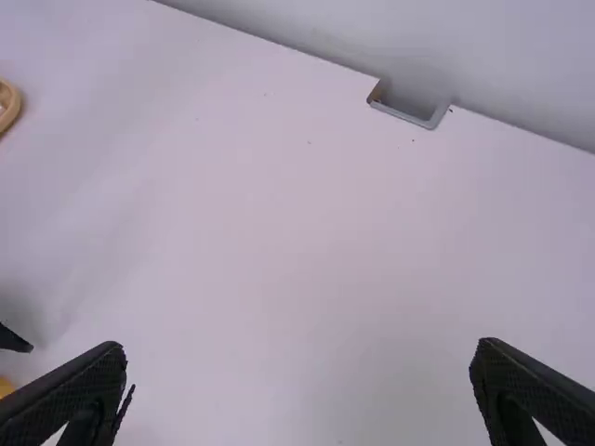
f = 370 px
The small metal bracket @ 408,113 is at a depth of 12.4 inches.
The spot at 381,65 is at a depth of 13.5 inches.
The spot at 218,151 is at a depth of 12.8 inches.
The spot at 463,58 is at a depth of 11.4 inches.
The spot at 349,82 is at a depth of 13.0 inches.
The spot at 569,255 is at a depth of 9.5 inches.
